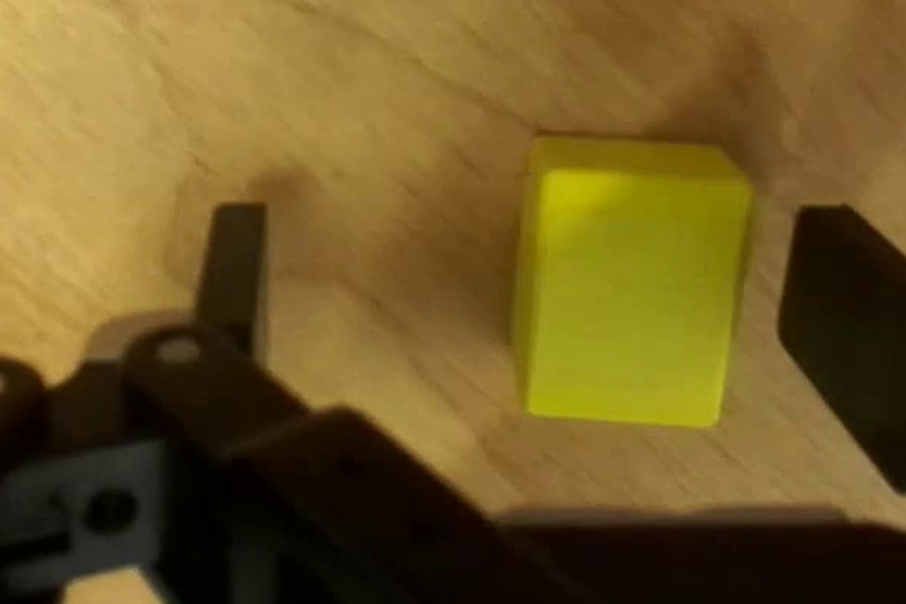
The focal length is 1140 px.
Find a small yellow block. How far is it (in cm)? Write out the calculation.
Position in the image: (634, 285)
Endpoints: (615, 422), (644, 141)
Size in the image = sqrt((644 - 615)^2 + (422 - 141)^2) = 282 px
Actual size ≈ 4.1 cm
Distance = focal length * actual size / size in the image = 1140 * 4.1 / 282 = 16.6 cm
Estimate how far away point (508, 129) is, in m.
0.175
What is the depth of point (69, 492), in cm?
11.1
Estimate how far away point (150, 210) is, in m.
0.183
